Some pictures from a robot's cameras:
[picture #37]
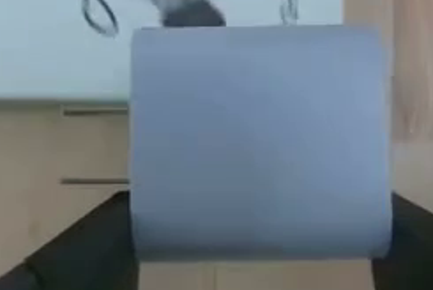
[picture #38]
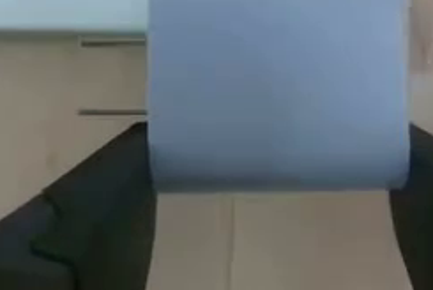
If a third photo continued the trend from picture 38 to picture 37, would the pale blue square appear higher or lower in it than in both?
lower

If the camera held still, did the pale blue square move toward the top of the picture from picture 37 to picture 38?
yes

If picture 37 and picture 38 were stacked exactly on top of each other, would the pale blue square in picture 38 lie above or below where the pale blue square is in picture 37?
above

